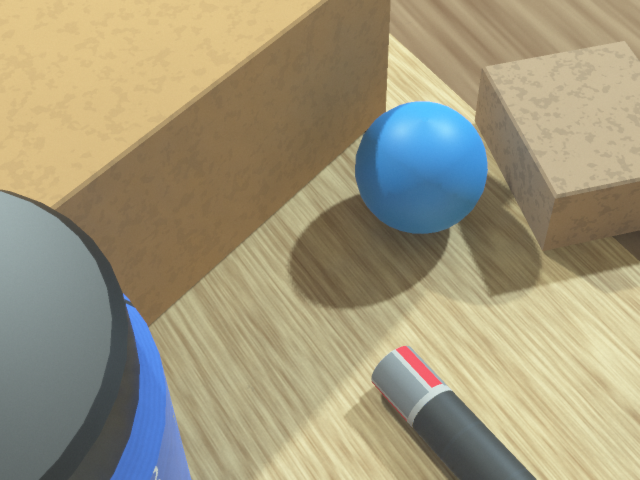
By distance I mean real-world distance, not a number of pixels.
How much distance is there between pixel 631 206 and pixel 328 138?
0.096m

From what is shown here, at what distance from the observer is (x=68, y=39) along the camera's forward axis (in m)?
0.268

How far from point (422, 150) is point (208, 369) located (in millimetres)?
86

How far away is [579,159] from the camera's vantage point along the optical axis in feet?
0.961

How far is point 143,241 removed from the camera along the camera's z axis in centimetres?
26.4

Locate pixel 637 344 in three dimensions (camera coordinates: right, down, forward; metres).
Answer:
(0.090, 0.030, 0.281)

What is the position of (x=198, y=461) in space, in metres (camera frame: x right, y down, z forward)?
(-0.032, 0.058, 0.259)

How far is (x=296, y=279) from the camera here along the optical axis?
11.73 inches

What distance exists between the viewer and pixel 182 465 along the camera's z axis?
0.173 meters

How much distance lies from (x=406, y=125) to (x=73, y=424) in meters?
0.172

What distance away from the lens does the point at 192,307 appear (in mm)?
292

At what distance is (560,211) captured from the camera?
289mm

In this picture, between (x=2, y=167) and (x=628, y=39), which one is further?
(x=628, y=39)

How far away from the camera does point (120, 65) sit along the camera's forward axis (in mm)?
261

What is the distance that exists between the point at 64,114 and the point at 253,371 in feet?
0.285

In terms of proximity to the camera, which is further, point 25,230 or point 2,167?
point 2,167

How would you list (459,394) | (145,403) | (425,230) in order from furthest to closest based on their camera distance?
1. (425,230)
2. (459,394)
3. (145,403)

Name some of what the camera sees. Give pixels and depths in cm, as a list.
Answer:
- battery (444, 419): 25.0 cm
